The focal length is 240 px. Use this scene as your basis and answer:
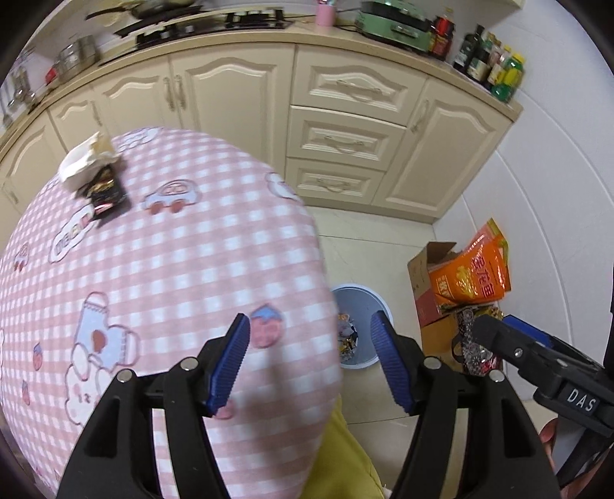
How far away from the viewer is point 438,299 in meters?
0.86

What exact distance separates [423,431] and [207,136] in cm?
34.8

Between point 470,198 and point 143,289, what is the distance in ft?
3.77

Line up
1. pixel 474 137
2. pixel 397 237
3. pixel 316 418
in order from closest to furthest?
pixel 316 418, pixel 474 137, pixel 397 237

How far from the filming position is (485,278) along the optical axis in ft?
2.29

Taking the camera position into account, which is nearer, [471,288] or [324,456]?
[324,456]

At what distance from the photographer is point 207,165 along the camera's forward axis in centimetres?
23.2

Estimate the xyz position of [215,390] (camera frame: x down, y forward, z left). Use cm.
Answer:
(4.4, 6.6, 3.1)

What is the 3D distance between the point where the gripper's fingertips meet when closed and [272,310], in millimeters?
47

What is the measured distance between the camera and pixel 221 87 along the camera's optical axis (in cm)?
57.5

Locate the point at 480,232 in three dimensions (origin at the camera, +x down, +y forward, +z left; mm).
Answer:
(-97, 739, -667)

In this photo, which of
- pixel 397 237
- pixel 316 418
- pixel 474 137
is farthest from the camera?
pixel 397 237

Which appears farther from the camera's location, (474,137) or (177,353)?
(474,137)

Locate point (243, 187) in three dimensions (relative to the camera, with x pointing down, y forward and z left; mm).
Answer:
(-69, 222, 65)

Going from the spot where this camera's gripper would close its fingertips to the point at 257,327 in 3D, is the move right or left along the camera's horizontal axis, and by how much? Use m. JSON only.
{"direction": "left", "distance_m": 0.037}

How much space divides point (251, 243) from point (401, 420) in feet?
3.10

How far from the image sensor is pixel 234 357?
9.1 centimetres

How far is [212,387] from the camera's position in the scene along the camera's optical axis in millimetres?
66

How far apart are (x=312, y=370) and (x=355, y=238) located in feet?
3.17

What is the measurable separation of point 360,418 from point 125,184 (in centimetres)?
95.7

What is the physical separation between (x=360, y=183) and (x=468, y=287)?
0.61 metres

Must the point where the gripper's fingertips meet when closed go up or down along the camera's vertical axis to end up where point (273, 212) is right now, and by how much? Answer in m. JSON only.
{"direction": "up", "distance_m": 0.076}

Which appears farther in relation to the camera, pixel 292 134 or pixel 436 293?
pixel 436 293

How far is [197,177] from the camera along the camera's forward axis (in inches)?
8.77

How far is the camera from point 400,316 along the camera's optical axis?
3.060ft

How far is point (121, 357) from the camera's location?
0.13m

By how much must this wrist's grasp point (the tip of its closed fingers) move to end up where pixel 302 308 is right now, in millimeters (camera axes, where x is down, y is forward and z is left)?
(3, 42, 5)
